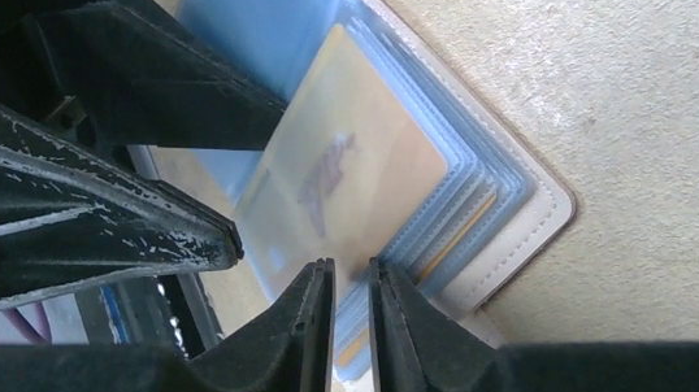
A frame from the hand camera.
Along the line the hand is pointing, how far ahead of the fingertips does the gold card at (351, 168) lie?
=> About 3.3 cm.
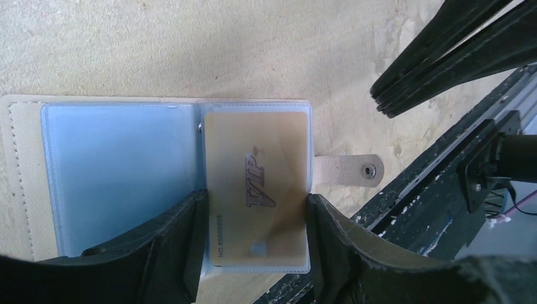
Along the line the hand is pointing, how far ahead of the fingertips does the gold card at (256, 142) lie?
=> About 1.8 cm.
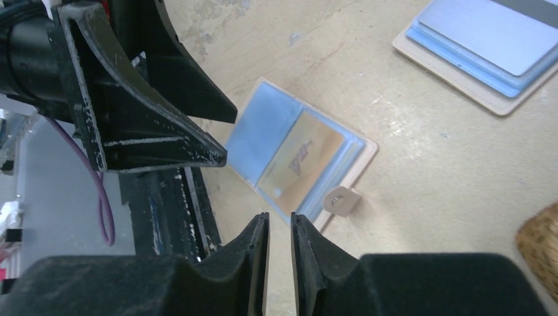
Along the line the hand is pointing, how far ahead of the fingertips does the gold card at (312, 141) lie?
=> About 11.7 cm.
